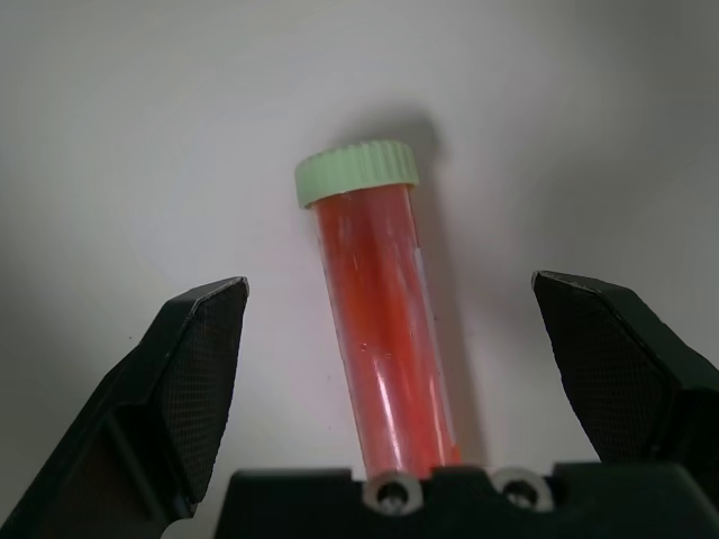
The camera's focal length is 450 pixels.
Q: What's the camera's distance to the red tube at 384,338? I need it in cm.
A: 11.8
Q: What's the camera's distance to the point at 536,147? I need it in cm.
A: 13.2
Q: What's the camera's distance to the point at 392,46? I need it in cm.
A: 13.5
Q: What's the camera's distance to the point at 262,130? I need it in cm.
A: 14.0
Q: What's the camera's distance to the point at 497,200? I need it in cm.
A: 13.5
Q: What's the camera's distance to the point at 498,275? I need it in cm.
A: 13.5
